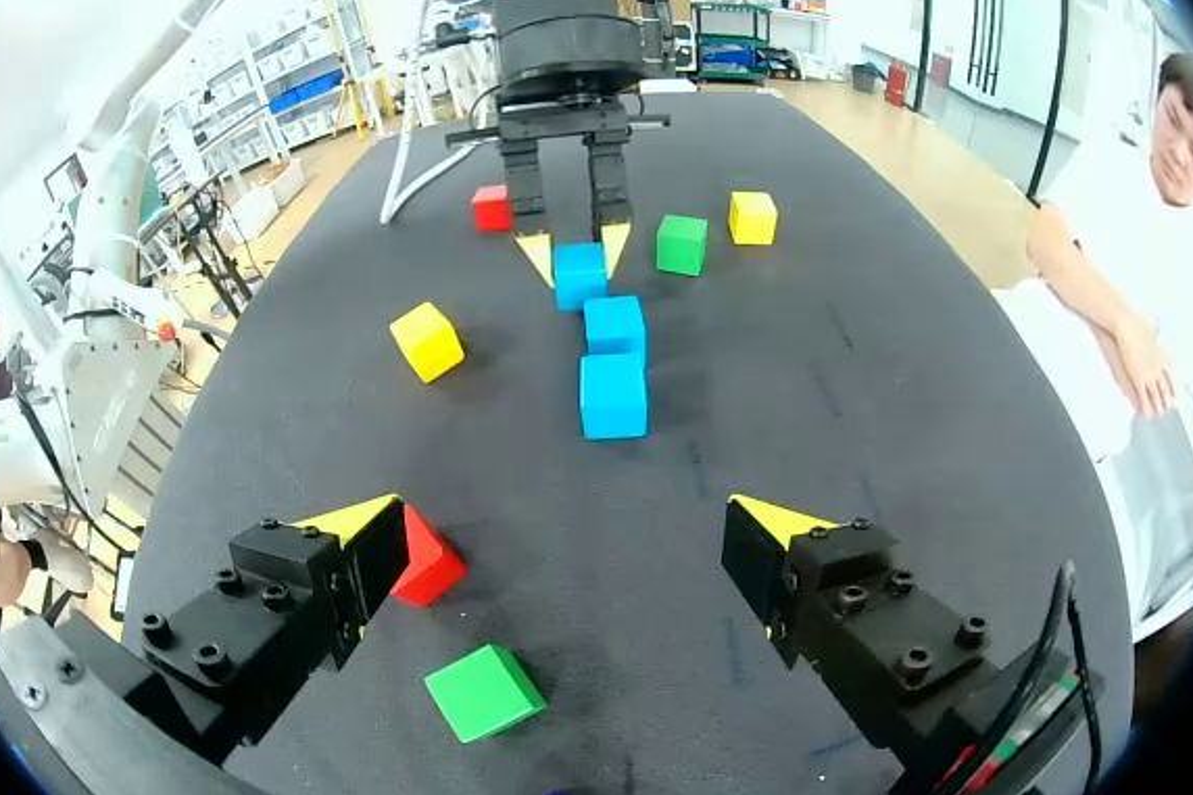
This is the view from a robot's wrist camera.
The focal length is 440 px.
The breadth of the blue cube at (612, 378) is about 2.9 centimetres.
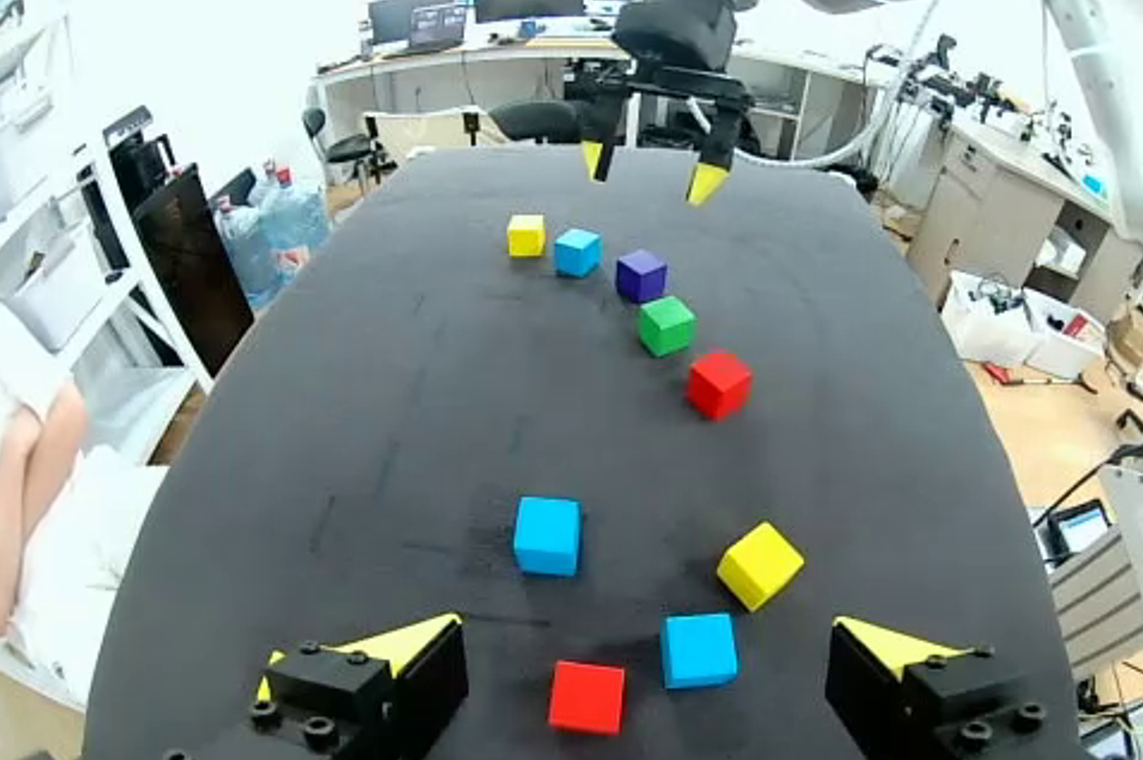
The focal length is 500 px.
The breadth of the yellow cube at (756, 567) is about 3.7 centimetres.
